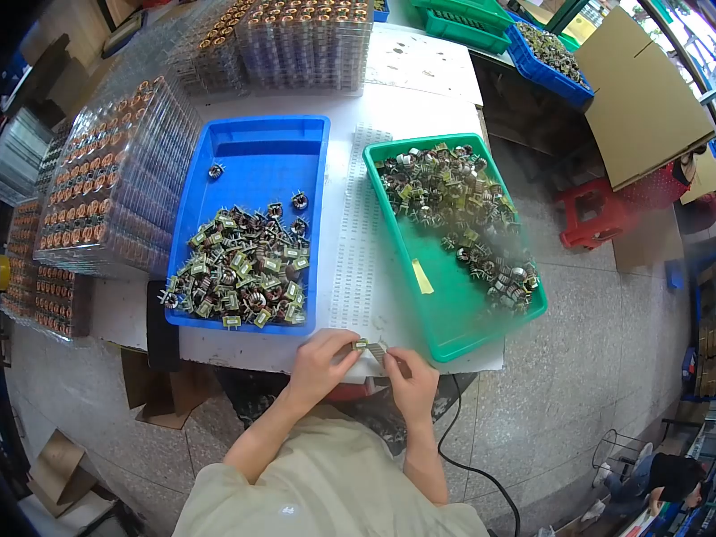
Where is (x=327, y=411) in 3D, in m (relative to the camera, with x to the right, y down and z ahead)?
(-0.067, 0.296, 0.517)

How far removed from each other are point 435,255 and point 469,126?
0.34 meters

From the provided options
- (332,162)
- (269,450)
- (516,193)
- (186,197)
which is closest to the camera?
(269,450)

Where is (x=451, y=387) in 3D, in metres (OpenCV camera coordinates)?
(0.221, 0.283, 0.585)

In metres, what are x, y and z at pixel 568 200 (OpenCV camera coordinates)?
(1.435, -0.486, 1.438)

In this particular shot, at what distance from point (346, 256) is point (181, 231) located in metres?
0.28

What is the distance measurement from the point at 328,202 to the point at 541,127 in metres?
1.44

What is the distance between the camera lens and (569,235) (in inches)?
54.01

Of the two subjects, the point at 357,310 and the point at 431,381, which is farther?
the point at 357,310

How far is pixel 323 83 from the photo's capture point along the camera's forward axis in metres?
0.49

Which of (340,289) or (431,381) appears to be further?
(340,289)

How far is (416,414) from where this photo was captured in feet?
1.19

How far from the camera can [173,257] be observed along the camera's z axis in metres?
0.36

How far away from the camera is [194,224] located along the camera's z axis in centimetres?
42.3

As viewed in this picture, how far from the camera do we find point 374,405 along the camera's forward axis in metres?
0.58

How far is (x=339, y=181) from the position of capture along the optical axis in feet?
1.57

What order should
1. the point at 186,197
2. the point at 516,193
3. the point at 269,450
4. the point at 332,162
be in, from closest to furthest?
the point at 269,450 < the point at 186,197 < the point at 332,162 < the point at 516,193

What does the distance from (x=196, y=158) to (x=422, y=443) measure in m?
0.61

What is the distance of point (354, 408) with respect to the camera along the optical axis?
56.8cm

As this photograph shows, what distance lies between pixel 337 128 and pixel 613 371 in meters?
2.28

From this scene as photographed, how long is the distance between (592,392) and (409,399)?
5.952 ft

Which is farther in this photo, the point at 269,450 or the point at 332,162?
the point at 332,162

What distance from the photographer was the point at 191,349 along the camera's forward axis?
1.317 ft
